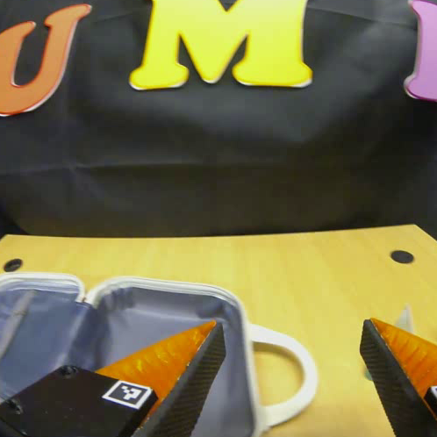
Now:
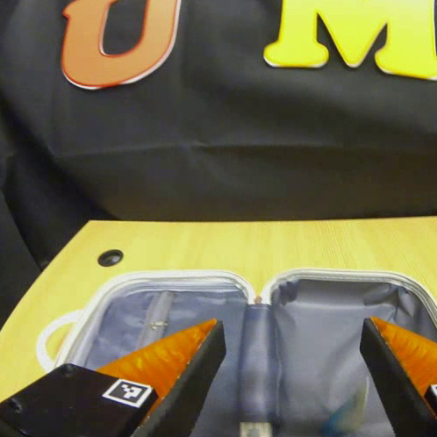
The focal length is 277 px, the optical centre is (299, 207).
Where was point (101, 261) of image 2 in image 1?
[6, 267]
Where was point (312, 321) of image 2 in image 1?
[148, 327]
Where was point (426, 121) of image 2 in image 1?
[292, 131]
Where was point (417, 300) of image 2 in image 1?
[237, 315]
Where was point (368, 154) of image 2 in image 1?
[230, 169]
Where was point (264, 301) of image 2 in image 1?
[88, 301]
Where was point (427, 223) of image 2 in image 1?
[310, 237]
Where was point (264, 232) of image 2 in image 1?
[138, 246]
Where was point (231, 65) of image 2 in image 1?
[104, 91]
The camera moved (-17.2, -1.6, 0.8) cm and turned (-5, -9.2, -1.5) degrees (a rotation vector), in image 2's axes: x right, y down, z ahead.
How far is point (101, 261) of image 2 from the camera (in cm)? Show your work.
Same point in image 1: (6, 267)
Lens distortion: too large to triangulate
Estimated depth ≈ 38.6 cm
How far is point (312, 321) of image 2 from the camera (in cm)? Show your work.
Same point in image 1: (148, 327)
Lens distortion: too large to triangulate
Estimated depth ≈ 32.0 cm
